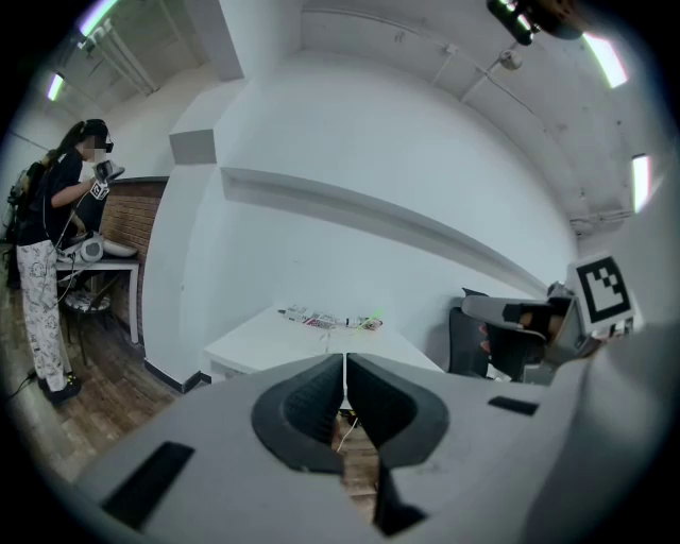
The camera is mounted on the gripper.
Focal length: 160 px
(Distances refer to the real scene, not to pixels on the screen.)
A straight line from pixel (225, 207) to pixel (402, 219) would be 117.3 centimeters long.
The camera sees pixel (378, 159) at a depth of 81.6 centimeters.
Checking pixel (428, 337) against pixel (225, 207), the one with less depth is pixel (225, 207).
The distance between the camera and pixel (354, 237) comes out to 96.9 centimeters.
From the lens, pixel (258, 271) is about 90.9 centimeters away.
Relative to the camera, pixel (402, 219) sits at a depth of 100.0 centimeters.
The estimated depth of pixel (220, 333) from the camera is 88.3 centimeters.
